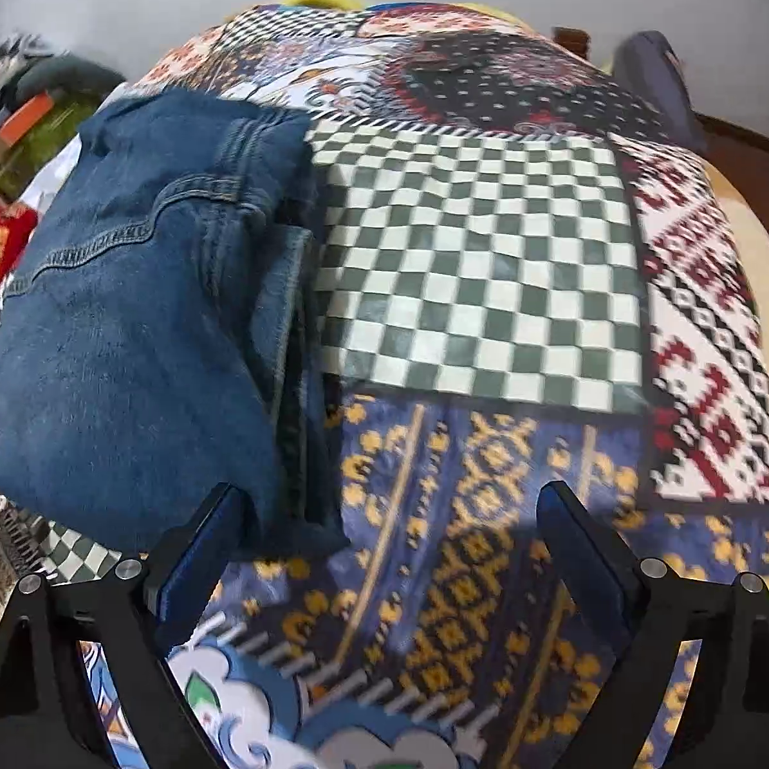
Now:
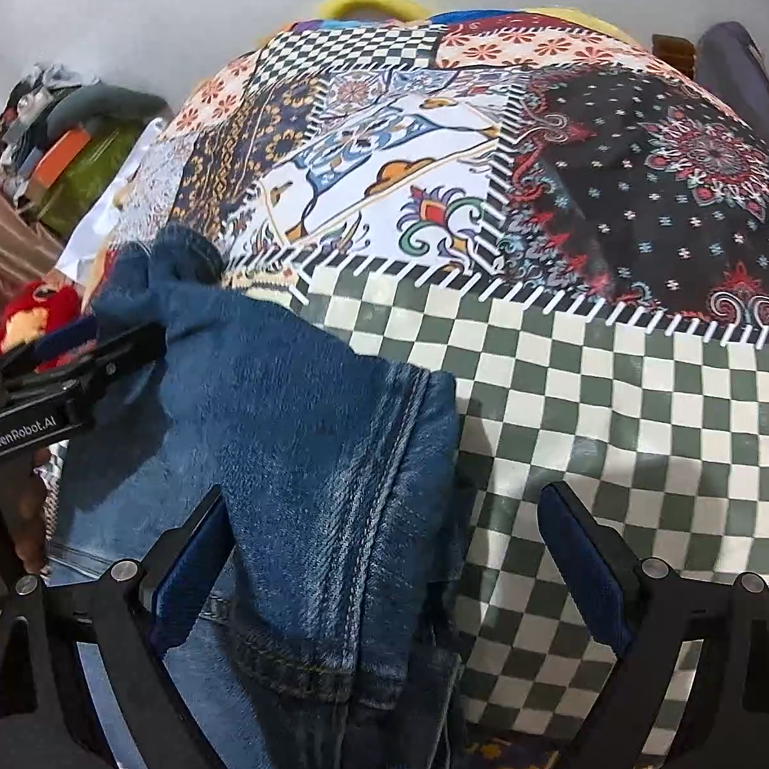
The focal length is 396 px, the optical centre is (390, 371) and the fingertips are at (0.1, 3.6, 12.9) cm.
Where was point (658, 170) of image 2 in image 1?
[491, 73]
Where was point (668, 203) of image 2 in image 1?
[492, 86]
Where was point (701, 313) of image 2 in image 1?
[507, 130]
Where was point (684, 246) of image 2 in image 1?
[500, 103]
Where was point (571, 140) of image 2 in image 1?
[431, 61]
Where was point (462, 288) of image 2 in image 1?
[341, 121]
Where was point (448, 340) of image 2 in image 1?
[327, 139]
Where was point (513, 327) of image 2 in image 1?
[371, 135]
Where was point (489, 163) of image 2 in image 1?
[371, 68]
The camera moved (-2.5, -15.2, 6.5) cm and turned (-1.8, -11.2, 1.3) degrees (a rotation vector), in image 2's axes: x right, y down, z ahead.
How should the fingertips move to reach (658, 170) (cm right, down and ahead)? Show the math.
In image 1: (491, 73)
Lens distortion: too large to triangulate
Estimated depth ~ 16.8 cm
Right of the camera ~ 15.6 cm
Down from the camera ~ -11.7 cm
Offset = (right, down, depth) - fingertips = (15.6, -11.7, 16.8) - (0.1, 3.6, 12.9) = (15.5, -15.3, 3.9) cm
Between the fingers? no
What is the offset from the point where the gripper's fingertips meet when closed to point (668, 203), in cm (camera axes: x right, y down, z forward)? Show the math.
In image 1: (492, 86)
Lens distortion: too large to triangulate
Estimated depth ~ 16.0 cm
Right of the camera ~ 15.0 cm
Down from the camera ~ -9.1 cm
Offset = (right, down, depth) - fingertips = (15.0, -9.1, 16.0) - (0.1, 3.6, 12.9) = (14.9, -12.7, 3.1) cm
Between the fingers? no
